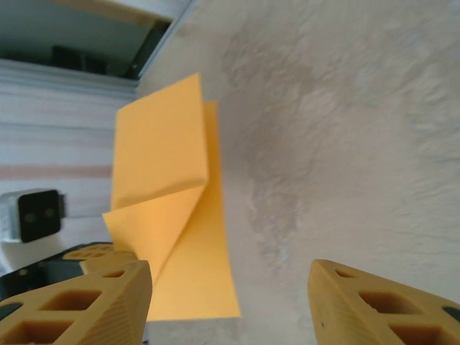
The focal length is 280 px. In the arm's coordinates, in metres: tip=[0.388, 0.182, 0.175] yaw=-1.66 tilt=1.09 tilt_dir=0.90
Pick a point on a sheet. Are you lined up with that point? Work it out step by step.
Sheet: pixel (169, 187)
Spot straight below the gripper: (447, 229)
Offset right in the image ≈ -0.135 m
Offset up in the image ≈ 0.026 m
Image right, in the arm's axes = (cos(yaw), sin(yaw)) = (cos(-1.66), sin(-1.66)) = (-0.089, -0.996)
Image up, in the arm's axes = (-sin(yaw), cos(yaw)) = (0.996, -0.089)
Move = offset right × image right + offset up × image up = -0.135 × (-0.089, -0.996) + 0.026 × (0.996, -0.089) = (0.038, 0.132) m
Goal = tip + move = (0.388, 0.182) + (0.038, 0.132) = (0.426, 0.314) m
Length of the move = √(0.038² + 0.132²) = 0.137 m
Lined up (within 0.02 m)? 0.137 ≥ 0.02, so no
